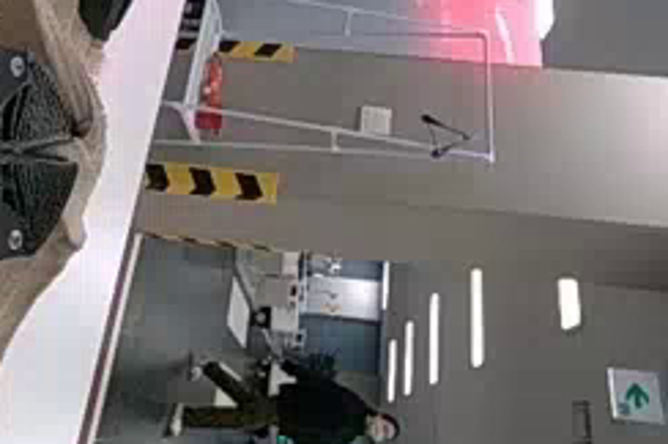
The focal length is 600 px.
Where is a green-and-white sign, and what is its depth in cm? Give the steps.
Pixel: (633, 385)
Opposite edges: (612, 394), (664, 399)
Size in pixels = √((664 − 612)² + (399 − 394)²) = 52 px
True size ≈ 23.1 cm
Distance = focal length × true size ÷ size in pixels = 600 × 23.1 ÷ 52 = 266.5 cm
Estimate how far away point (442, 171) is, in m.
2.301
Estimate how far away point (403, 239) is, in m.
2.626
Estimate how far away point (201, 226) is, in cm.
279.0
